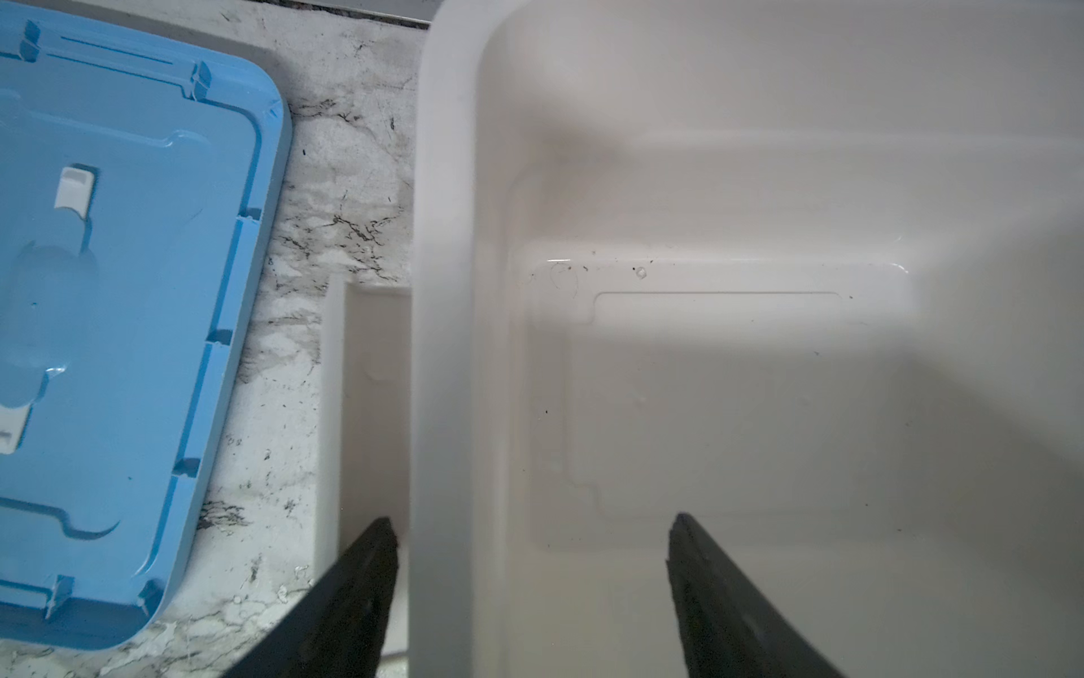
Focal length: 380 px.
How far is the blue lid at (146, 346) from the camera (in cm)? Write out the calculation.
True size ≈ 33.3 cm
Opposite edges: (146, 33), (146, 625)
Apparent size = 625 - 33 = 592 px
Depth = focal length * true size / apparent size = 380 * 33.3 / 592 = 21.4 cm
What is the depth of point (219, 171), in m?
0.24
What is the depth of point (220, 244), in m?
0.24
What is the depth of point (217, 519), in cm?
23.3
